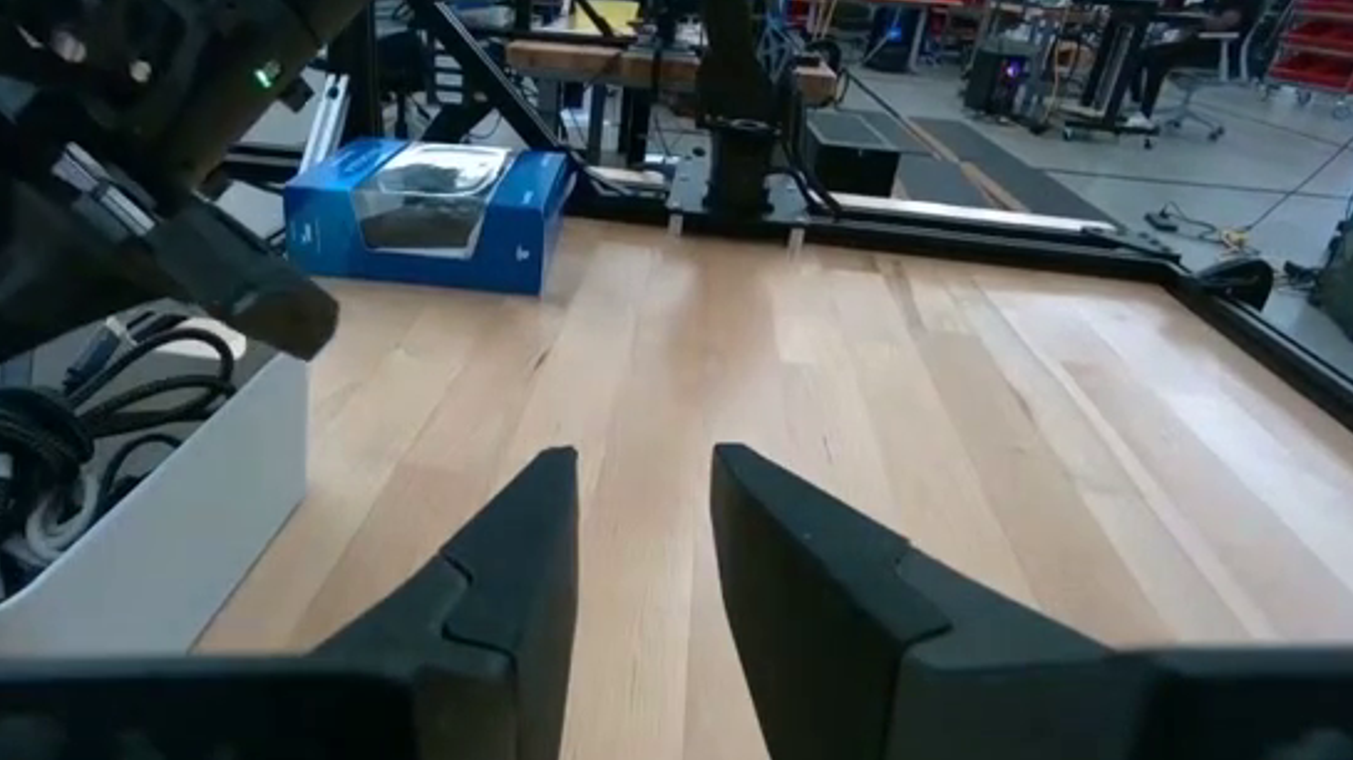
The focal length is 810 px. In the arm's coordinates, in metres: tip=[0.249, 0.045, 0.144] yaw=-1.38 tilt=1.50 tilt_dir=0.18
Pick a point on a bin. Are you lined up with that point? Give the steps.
Bin: pixel (115, 535)
Where the gripper would land, going straight down: below the picture
Gap right in the picture ≈ -0.132 m
Gap up in the picture ≈ 0.087 m
Picture right, in the arm's axes = (cos(yaw), sin(yaw)) = (cos(-1.38), sin(-1.38)) = (0.190, -0.982)
Picture up, in the arm's axes = (-sin(yaw), cos(yaw)) = (0.982, 0.190)
Move = gap right × picture right + gap up × picture up = -0.132 × (0.190, -0.982) + 0.087 × (0.982, 0.190) = (0.060, 0.146) m
Target = tip + move = (0.249, 0.045) + (0.060, 0.146) = (0.309, 0.191) m
Length of the move = √(0.060² + 0.146²) = 0.158 m
Lined up (within 0.02 m)? 0.158 ≥ 0.02, so no
